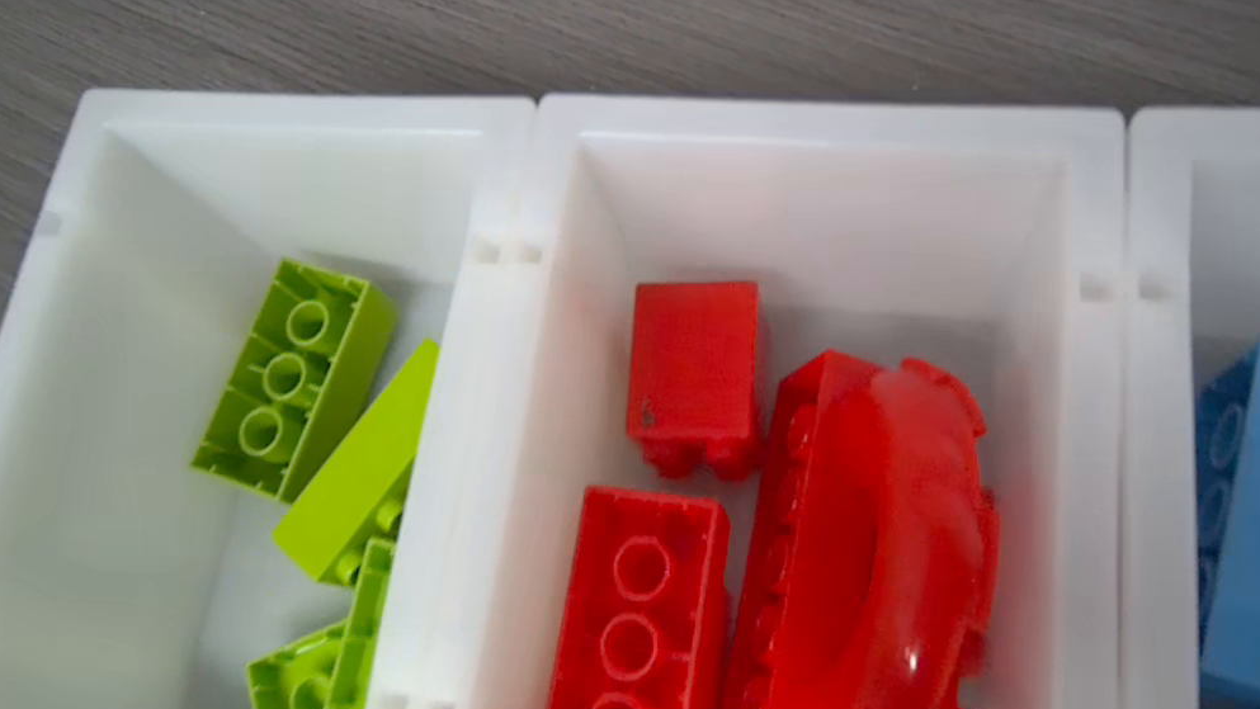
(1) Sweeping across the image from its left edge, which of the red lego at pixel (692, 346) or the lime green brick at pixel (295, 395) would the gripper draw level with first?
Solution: The lime green brick.
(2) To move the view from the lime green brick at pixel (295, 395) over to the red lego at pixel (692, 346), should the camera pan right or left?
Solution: Right.
